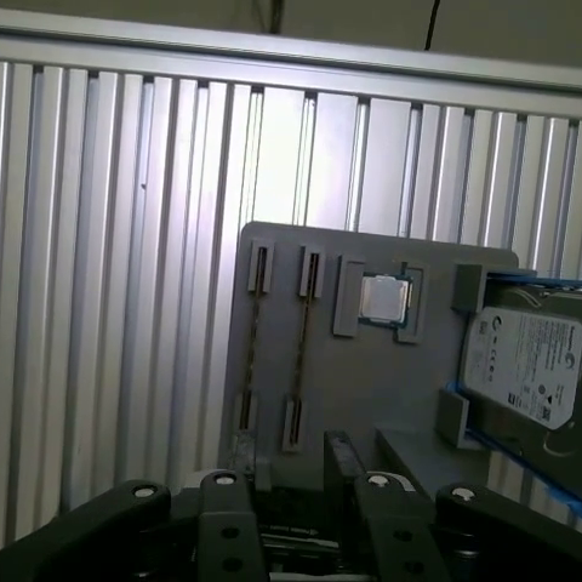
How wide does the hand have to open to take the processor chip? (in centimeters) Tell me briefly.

It's about 3.3 centimetres across.

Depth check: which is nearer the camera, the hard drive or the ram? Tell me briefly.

Should be the hard drive.

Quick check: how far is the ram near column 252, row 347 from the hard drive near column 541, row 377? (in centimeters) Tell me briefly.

I get 18.2 centimetres.

